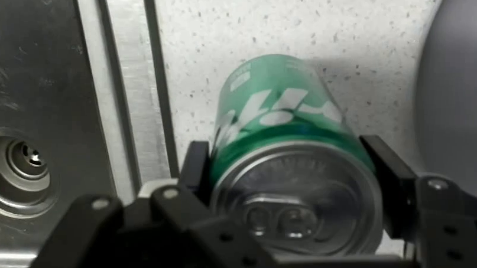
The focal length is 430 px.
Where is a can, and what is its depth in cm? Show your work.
Pixel: (292, 177)
Edge pixels: (211, 156), (367, 154)
Size in the image = √((367 − 211)² + (156 − 154)²) = 156 px
True size ≈ 5.0 cm
Depth = focal length × true size ÷ size in the image = 430 × 5.0 ÷ 156 = 13.8 cm
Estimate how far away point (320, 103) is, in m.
0.155
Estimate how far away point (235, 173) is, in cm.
13.5
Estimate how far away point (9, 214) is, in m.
0.512
